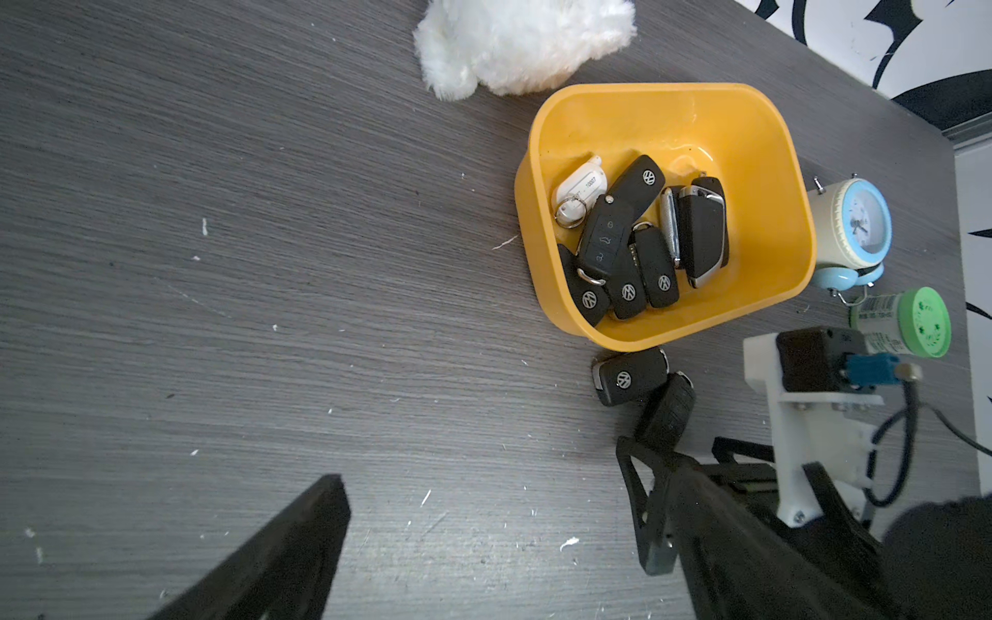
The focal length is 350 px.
### With the camera's leftward direction counted as positive, is the sideways correction the gripper needs to line up with the black flip key seen at [625, 287] negative or positive?
negative

### If paint floods the photo upward from the bottom, does the white plush rabbit stay clear of it longer than the black car key seen at [628, 375]?
yes

